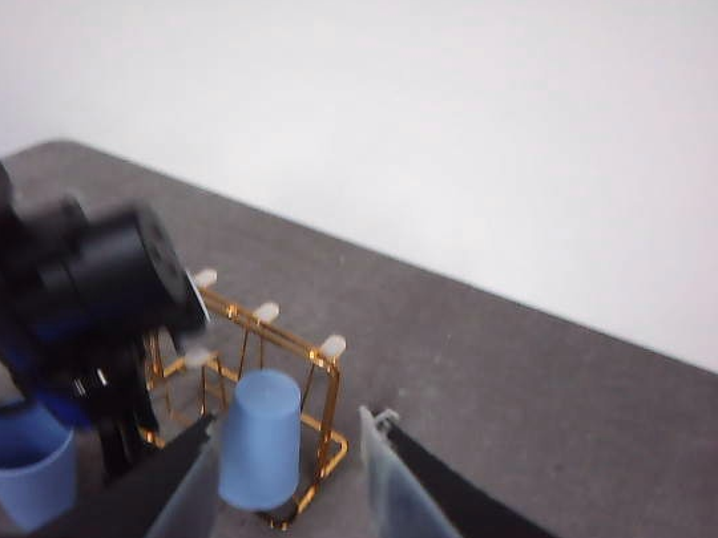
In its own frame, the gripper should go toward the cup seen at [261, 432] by 3.3 cm to the left and 19.6 cm down.
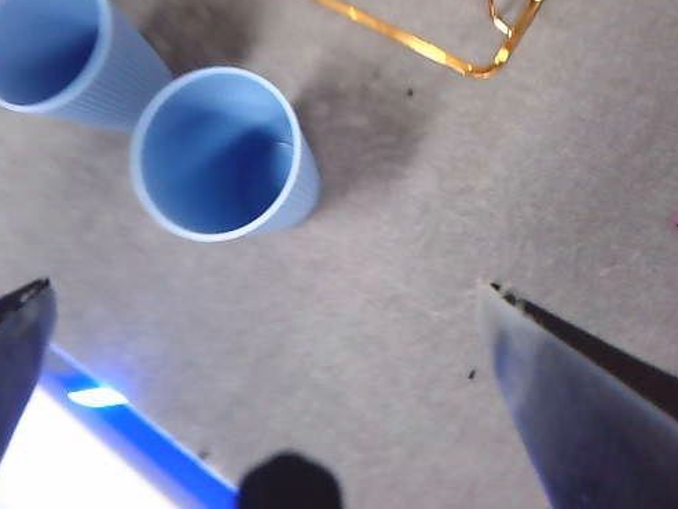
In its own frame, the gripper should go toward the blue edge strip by 5.2 cm to the left and 23.1 cm down.
